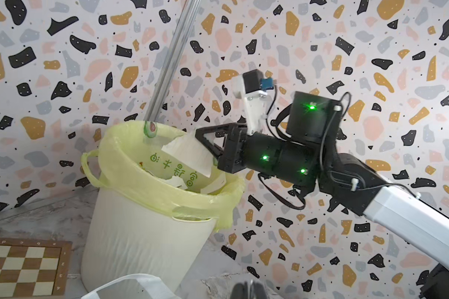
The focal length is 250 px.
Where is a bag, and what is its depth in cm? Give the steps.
Location: (123, 162)
Endpoints: (100, 143), (239, 200)
Size in the image = √((239 - 100)² + (200 - 143)²) = 150 px
Real size ≈ 25.5 cm
Distance from the camera = focal length × real size / size in the image = 250 × 25.5 / 150 = 42.5 cm
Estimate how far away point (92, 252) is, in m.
0.474
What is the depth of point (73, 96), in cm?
58.0
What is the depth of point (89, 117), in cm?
64.9
